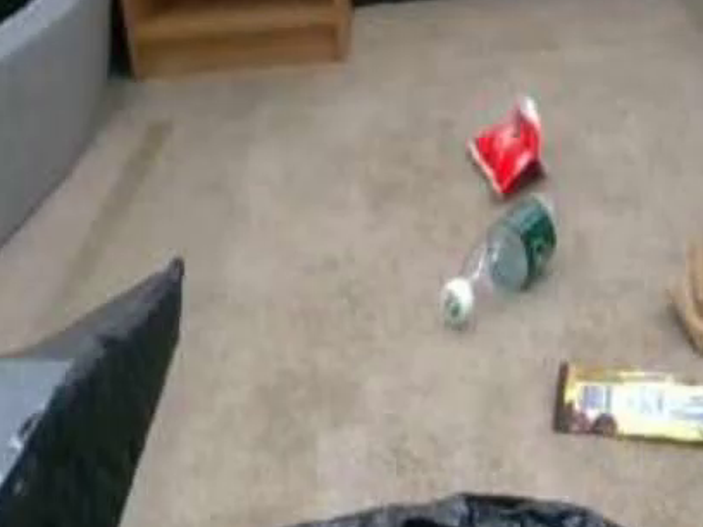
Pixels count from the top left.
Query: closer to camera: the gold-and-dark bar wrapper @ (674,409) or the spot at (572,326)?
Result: the gold-and-dark bar wrapper @ (674,409)
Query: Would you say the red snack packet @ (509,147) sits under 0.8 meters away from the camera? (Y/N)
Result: N
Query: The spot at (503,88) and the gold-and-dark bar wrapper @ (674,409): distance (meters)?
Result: 0.759 meters
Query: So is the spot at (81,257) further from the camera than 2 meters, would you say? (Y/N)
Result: N
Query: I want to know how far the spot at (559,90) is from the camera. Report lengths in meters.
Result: 1.381 meters
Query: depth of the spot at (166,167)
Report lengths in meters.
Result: 1.290 meters
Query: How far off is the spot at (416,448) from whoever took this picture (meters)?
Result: 0.742 meters
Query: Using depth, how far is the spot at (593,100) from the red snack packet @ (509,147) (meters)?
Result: 0.299 meters
